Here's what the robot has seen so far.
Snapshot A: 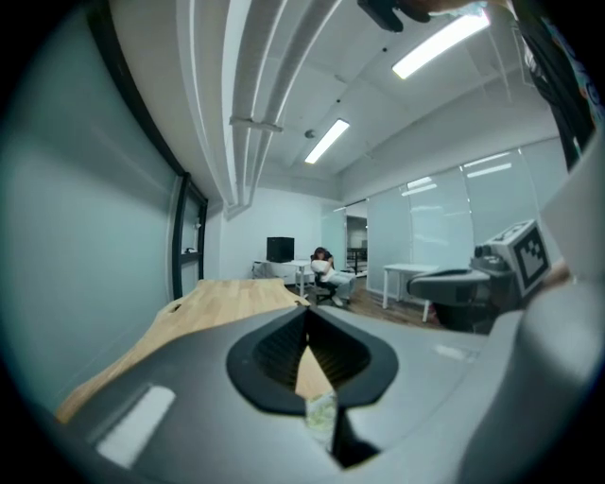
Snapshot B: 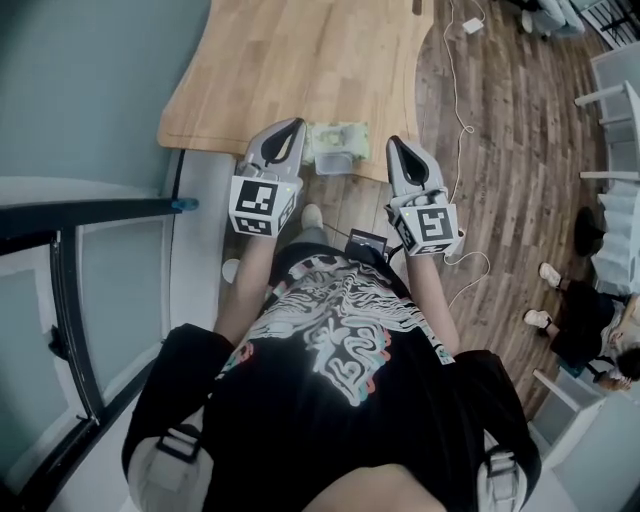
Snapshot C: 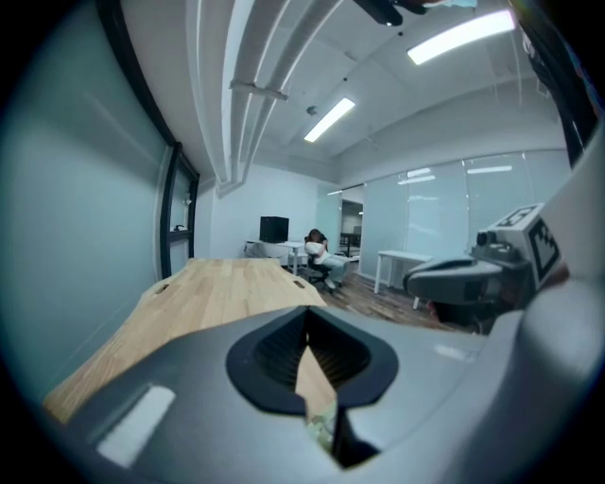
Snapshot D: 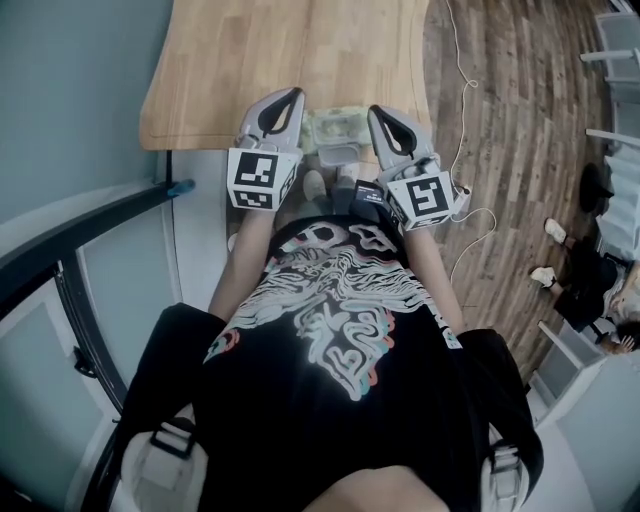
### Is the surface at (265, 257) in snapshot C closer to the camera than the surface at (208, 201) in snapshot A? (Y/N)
N.

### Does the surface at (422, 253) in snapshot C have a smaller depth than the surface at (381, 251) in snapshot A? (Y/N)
Y.

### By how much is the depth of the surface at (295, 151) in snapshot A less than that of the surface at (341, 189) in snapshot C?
3.1 feet.

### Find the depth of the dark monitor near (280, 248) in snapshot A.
9.0 feet.

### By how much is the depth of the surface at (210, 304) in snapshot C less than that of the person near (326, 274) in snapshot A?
7.0 feet.

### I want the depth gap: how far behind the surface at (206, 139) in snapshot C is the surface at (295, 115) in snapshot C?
5.1 feet.

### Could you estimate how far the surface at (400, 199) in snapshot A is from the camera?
9.1 feet.

